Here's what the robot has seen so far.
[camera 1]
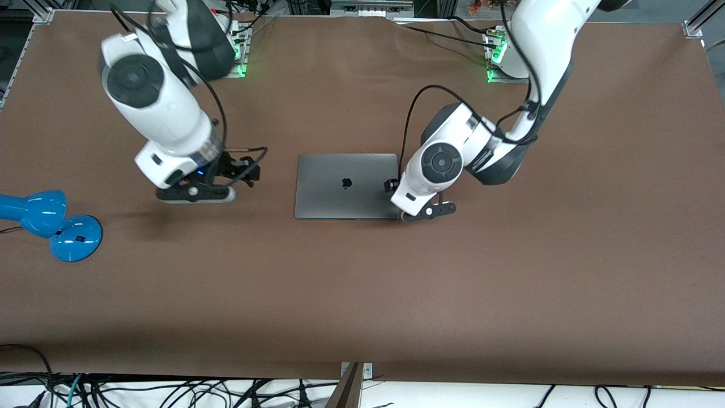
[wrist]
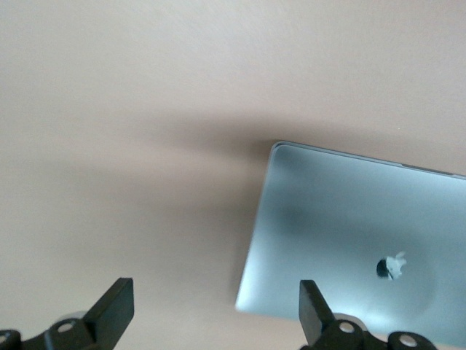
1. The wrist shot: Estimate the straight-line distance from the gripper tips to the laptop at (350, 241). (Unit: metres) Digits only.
0.188
